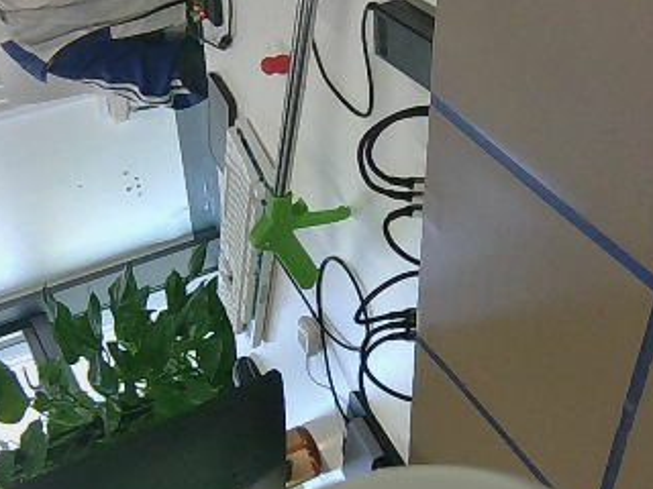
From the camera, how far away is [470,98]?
64.0 centimetres

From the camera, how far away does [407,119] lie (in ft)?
2.763

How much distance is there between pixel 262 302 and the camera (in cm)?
147.0

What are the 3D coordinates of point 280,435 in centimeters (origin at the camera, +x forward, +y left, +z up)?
(110.4, 5.4, -22.3)

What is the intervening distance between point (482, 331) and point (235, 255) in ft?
2.519

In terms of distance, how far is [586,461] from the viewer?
25.69 inches

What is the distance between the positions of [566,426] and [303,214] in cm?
45.3

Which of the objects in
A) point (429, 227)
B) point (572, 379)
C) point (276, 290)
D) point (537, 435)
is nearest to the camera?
point (572, 379)

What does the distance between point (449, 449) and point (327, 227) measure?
376 millimetres

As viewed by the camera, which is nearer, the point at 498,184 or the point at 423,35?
the point at 498,184

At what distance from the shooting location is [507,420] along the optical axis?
0.735 m

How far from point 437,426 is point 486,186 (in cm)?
29.1

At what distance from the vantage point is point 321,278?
3.986 feet

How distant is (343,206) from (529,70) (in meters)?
0.516

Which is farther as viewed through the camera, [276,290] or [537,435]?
[276,290]

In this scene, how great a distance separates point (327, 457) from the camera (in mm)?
1434

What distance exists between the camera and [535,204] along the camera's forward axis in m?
0.609

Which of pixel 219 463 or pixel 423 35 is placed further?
pixel 219 463

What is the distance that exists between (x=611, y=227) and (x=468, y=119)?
14.4 cm

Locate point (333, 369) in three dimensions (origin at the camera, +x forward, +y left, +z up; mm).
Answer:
(1286, -10, -171)

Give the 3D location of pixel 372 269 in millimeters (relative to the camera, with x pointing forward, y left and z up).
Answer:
(1061, -51, -29)

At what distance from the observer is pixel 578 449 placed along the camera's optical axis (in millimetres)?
655

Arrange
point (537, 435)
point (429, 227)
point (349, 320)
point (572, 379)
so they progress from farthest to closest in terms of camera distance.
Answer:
point (349, 320) > point (429, 227) > point (537, 435) > point (572, 379)
